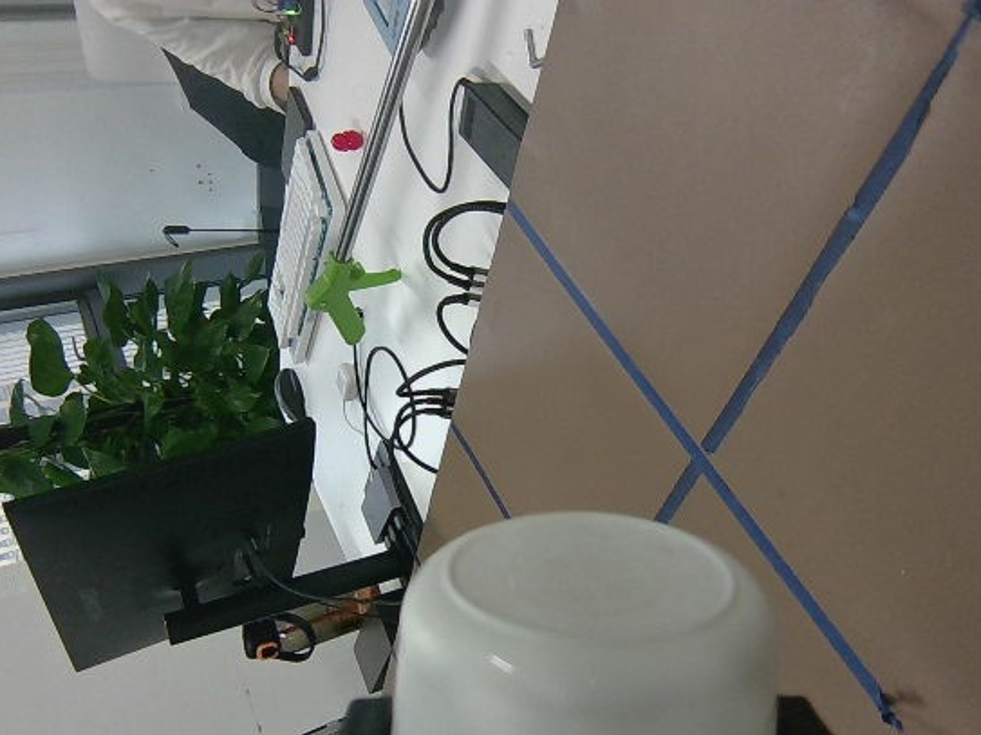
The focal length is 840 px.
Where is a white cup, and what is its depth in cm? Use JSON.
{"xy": [586, 678], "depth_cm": 10.8}
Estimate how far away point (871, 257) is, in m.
0.35
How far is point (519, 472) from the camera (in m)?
0.67
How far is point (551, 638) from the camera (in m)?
0.11
